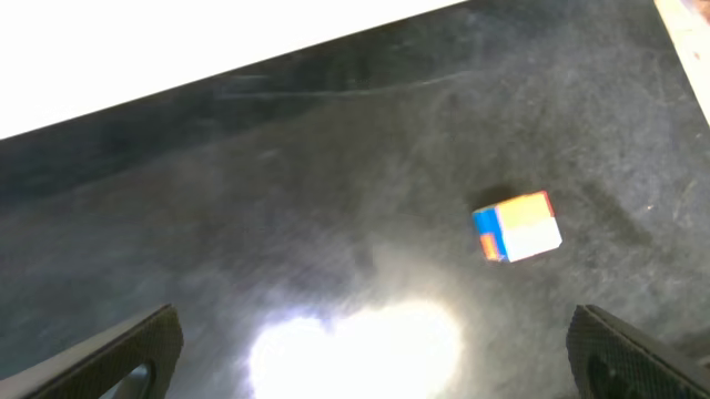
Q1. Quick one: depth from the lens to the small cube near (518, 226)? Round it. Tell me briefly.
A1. The depth at the small cube near (518, 226) is 34 cm.

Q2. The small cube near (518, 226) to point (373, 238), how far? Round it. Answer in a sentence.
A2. The estimated distance from point (373, 238) to the small cube near (518, 226) is 14 cm.

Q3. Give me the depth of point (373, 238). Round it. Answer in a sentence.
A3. The distance between the camera and point (373, 238) comes out to 36 cm.

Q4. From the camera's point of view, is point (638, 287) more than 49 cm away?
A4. No.

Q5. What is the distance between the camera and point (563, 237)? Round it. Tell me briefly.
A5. The image puts point (563, 237) at a depth of 38 cm.

